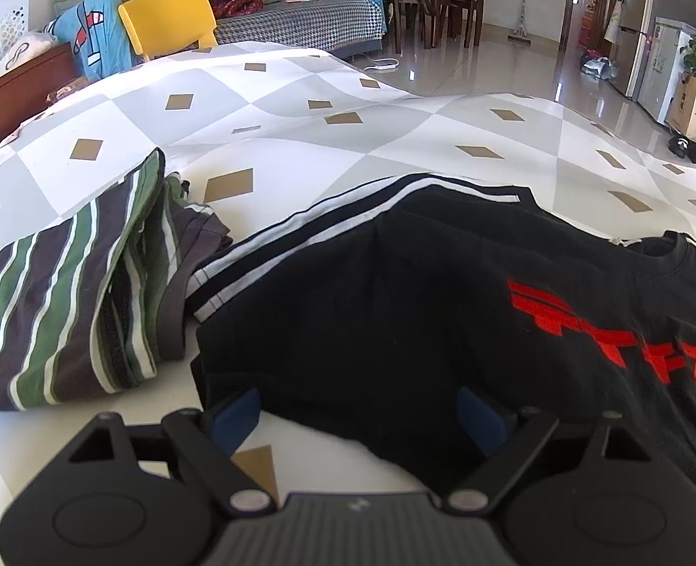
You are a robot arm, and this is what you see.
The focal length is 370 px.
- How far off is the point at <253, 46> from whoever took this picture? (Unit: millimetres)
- Approx. 740 mm
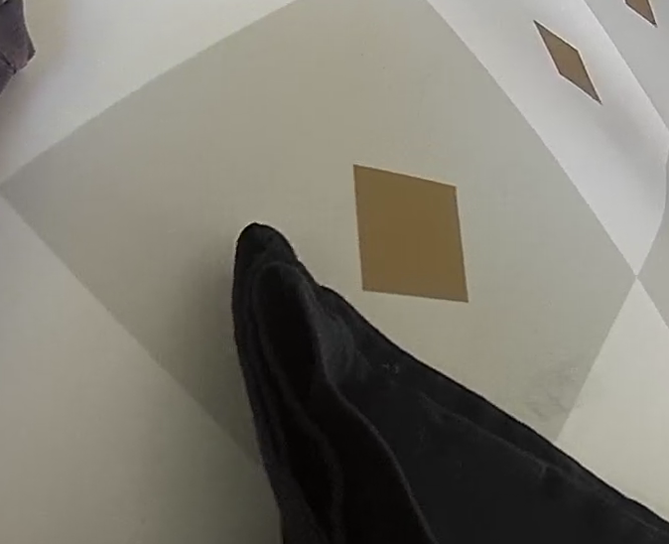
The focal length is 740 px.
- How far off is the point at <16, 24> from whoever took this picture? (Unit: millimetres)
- Approx. 158 mm
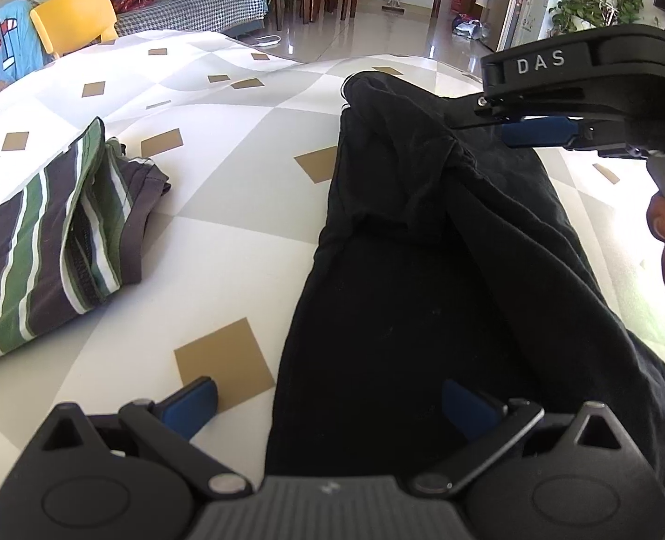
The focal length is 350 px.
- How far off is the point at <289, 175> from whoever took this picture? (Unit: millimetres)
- Approx. 269 mm
